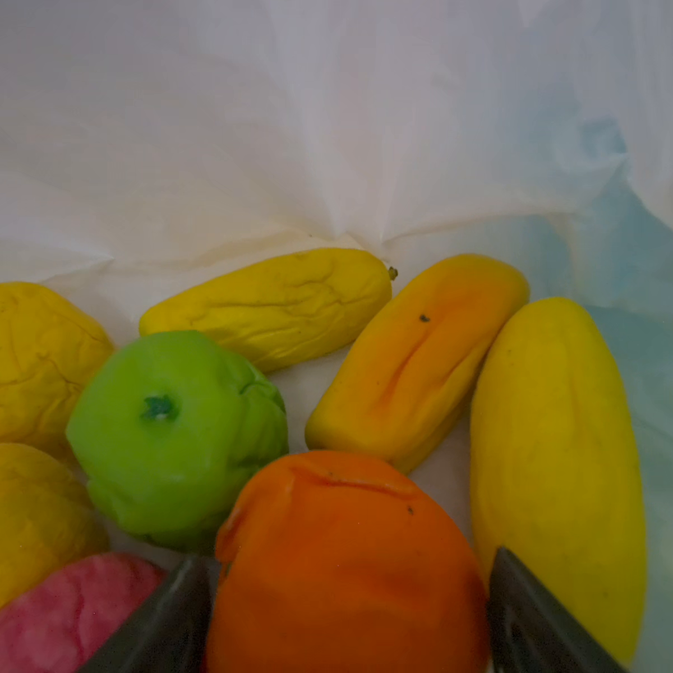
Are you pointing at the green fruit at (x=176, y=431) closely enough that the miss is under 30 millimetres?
No.
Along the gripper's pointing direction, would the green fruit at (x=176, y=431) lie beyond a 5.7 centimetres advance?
No.
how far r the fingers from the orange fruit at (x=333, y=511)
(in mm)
Looks like 22 millimetres.
